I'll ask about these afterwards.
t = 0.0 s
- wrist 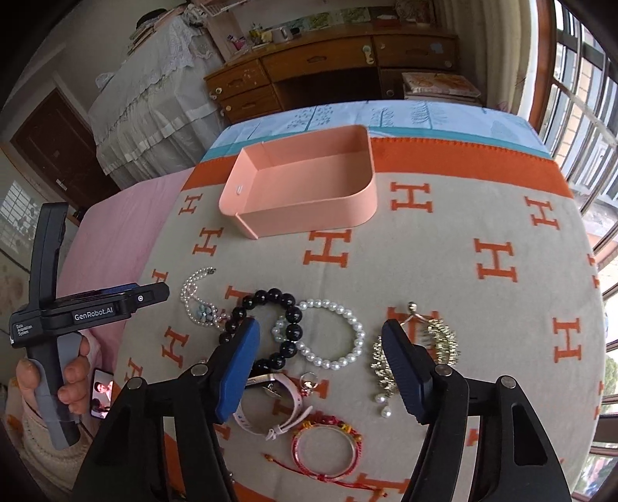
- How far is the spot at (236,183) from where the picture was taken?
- From where the picture was taken, the spot at (236,183) is about 28.4 cm away.
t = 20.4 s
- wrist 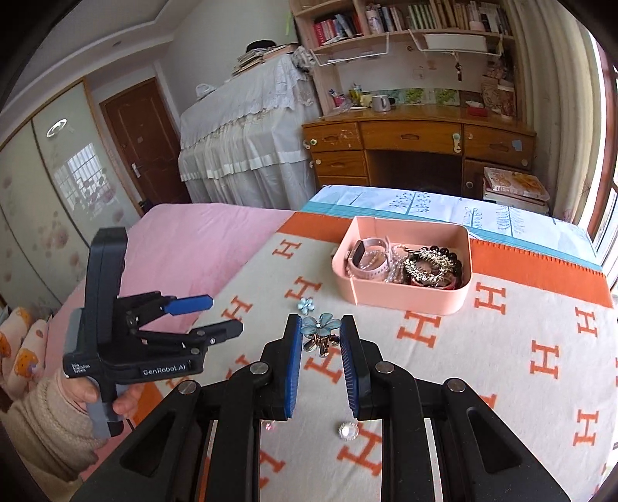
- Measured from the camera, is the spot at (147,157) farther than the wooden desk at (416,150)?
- yes
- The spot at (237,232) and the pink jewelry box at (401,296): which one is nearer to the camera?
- The spot at (237,232) and the pink jewelry box at (401,296) differ in depth, and the closer of them is the pink jewelry box at (401,296).
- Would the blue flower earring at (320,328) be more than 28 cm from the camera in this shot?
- no
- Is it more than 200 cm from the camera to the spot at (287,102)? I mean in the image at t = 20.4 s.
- no
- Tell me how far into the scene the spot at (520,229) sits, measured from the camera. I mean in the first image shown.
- The depth of the spot at (520,229) is 18.5 cm.
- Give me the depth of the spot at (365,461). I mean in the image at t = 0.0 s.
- The distance from the camera to the spot at (365,461) comes out to 14.1 cm.
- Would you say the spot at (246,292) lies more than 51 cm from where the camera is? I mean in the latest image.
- no
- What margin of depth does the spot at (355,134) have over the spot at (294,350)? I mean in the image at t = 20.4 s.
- The additional distance from the camera to the spot at (355,134), beyond the spot at (294,350), is 96.4 cm.
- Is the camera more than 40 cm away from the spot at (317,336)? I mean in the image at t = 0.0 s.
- no
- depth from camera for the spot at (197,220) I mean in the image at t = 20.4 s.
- Seen from the camera, the spot at (197,220) lies at a depth of 101.1 cm.
